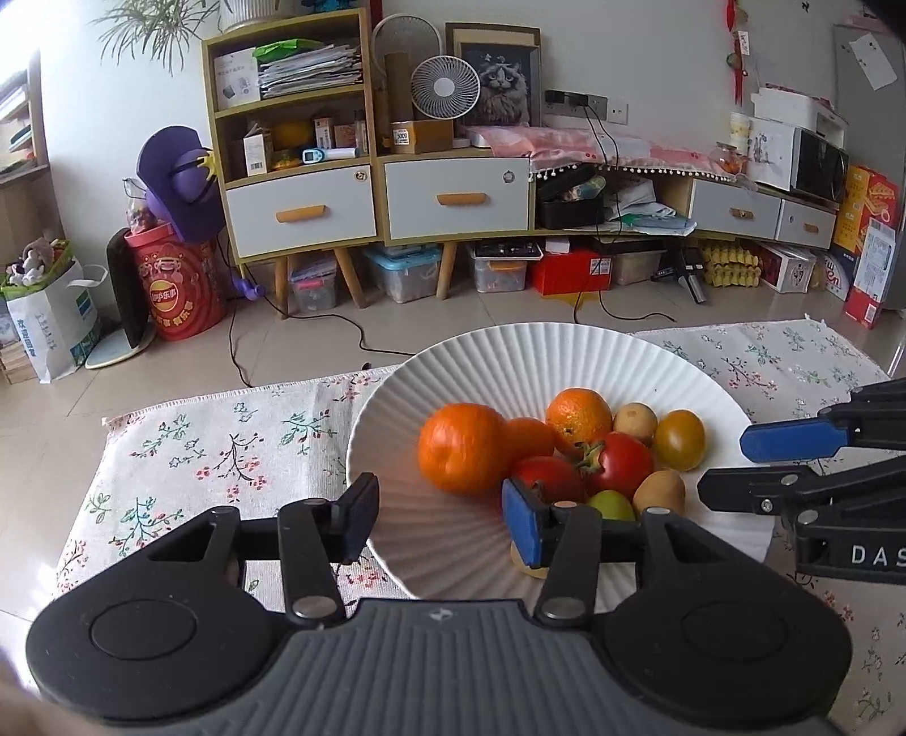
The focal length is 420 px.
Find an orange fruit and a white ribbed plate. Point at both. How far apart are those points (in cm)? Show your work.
Orange fruit: pixel (464, 443), depth: about 17.1 cm
White ribbed plate: pixel (441, 545), depth: about 15.9 cm
Difference in the image plane: about 4.1 cm
Depth difference = 17.1 - 15.9 = 1.2 cm
Distance = sqrt(difference in the image plane^2 + depth difference^2) = sqrt(4.1^2 + 1.2^2) = 4.3 cm
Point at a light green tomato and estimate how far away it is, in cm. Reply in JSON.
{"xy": [611, 504], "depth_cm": 15.6}
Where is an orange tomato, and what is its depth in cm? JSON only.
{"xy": [530, 435], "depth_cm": 19.5}
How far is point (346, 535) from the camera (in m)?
0.098
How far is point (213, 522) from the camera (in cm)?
8.5
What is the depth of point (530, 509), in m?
0.106
